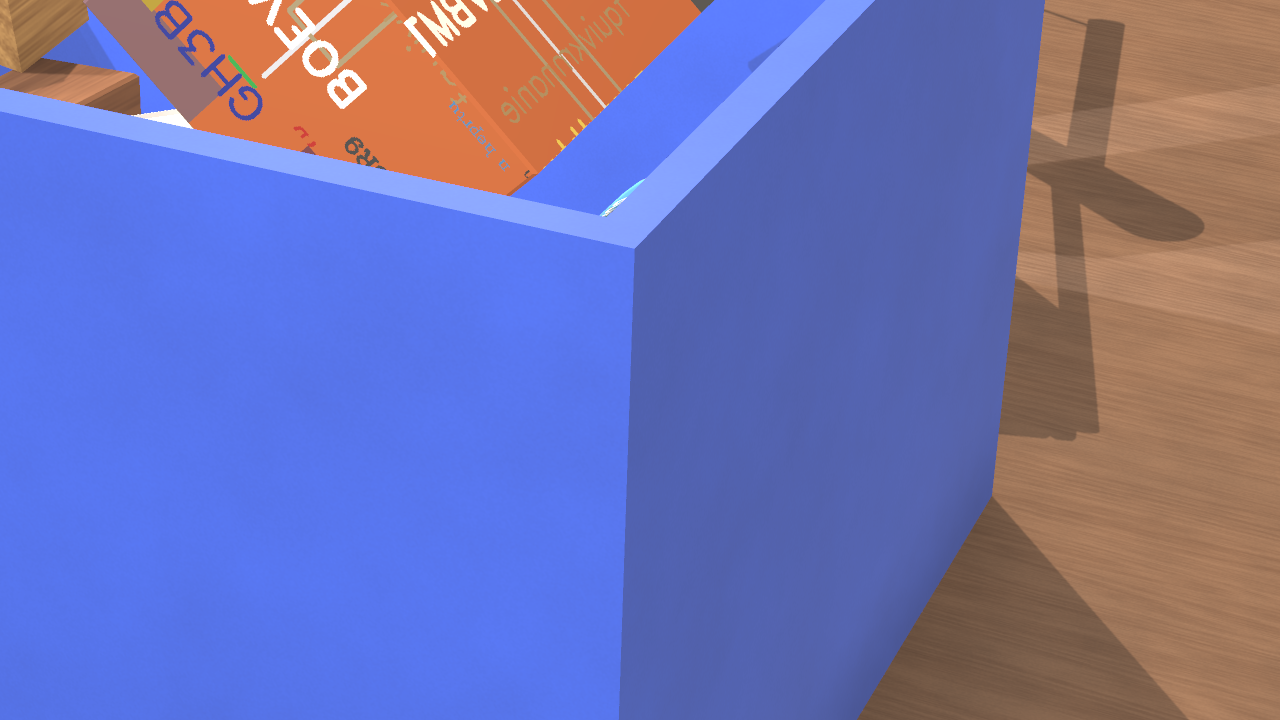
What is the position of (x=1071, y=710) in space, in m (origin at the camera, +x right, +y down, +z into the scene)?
(0.118, 0.096, 0.770)

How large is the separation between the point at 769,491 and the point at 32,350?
0.166m

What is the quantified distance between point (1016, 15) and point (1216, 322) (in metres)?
0.247

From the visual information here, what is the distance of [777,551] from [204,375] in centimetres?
15.1

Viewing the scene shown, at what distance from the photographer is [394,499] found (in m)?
0.566

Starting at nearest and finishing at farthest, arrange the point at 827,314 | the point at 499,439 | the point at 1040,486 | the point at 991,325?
the point at 499,439, the point at 827,314, the point at 991,325, the point at 1040,486

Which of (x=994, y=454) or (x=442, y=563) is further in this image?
(x=994, y=454)

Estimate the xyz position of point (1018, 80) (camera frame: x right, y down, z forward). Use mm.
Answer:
(105, -77, 779)

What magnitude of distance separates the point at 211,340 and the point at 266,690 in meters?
0.084

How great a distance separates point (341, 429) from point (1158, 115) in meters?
0.633

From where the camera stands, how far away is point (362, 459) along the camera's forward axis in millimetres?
565

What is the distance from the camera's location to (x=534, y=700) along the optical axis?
0.575 metres

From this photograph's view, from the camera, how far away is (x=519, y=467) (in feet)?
1.805

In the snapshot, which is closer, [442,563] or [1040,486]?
[442,563]

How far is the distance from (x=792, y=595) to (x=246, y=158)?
0.195m

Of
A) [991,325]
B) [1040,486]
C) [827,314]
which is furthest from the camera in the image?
[1040,486]

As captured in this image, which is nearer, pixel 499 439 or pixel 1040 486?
pixel 499 439

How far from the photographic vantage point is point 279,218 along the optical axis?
0.546 m

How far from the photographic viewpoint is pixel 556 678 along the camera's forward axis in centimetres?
57.0

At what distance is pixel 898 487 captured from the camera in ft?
2.462

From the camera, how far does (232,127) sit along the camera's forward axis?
62.9cm

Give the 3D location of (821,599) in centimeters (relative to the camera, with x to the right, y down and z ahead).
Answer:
(4.5, 5.9, 70.0)

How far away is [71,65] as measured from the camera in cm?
83.1
